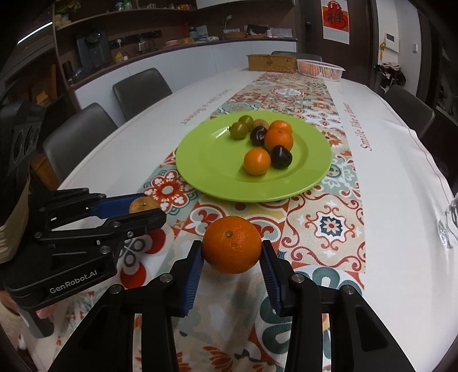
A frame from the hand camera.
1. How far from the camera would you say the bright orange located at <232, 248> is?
Depth: 9.9 cm.
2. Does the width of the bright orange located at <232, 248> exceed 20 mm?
yes
